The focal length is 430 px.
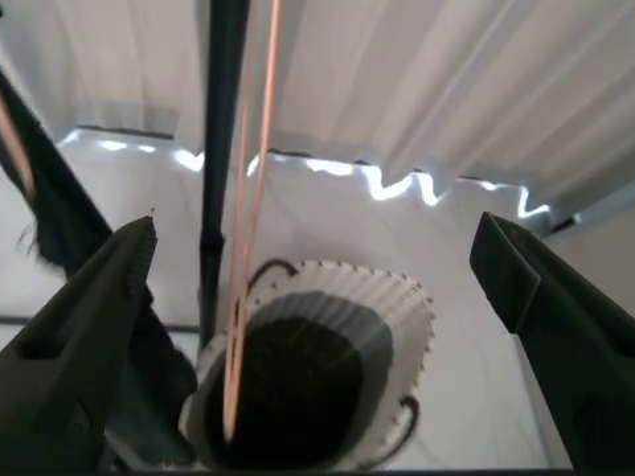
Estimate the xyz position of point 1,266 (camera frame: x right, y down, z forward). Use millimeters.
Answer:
(-815, 74, 1036)

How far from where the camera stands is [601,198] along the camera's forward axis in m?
1.356

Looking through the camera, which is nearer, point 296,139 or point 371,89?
point 371,89

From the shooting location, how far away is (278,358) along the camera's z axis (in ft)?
3.569

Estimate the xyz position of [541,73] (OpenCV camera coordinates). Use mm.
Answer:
(511, -378, 1020)

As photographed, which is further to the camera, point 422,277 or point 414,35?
point 422,277

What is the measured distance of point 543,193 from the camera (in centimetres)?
152.4

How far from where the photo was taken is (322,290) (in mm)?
889

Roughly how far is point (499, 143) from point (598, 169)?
314 mm

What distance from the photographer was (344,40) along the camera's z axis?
3.285 feet

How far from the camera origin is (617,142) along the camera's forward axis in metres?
1.286

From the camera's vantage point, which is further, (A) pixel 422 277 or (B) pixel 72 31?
(A) pixel 422 277

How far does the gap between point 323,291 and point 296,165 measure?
2.002 ft

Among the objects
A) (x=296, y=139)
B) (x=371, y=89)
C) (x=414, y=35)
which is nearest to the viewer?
(x=414, y=35)

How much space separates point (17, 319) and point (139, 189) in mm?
467

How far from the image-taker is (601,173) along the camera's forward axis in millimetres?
1367

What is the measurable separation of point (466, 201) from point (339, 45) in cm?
74.4

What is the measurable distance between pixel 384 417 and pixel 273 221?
0.703 meters

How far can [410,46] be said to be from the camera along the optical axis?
1001 mm

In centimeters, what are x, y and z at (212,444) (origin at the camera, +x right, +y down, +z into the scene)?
(-21.4, 42.0, 85.0)

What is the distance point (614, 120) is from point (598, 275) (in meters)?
0.445

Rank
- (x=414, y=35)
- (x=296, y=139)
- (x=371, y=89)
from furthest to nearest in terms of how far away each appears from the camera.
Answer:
(x=296, y=139) > (x=371, y=89) > (x=414, y=35)

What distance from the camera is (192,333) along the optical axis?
1.092m
